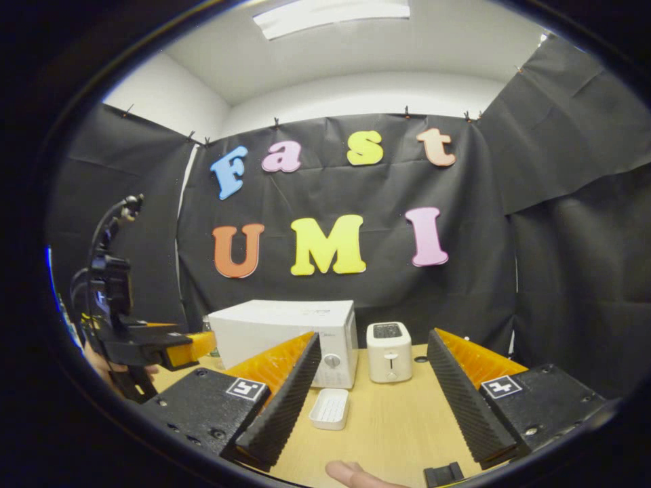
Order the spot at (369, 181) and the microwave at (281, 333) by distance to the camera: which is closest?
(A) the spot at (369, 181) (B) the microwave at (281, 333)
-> B
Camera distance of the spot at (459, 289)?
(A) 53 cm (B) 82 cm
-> B
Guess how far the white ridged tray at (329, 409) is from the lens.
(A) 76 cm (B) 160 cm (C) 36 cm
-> C
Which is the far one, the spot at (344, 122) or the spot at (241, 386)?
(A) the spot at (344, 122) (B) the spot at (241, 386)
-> A
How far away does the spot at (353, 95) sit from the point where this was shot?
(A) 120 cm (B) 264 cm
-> A
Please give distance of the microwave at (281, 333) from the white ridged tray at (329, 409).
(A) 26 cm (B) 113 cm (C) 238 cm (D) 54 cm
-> A
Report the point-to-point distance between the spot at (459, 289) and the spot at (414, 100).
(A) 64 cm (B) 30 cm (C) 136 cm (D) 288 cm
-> C
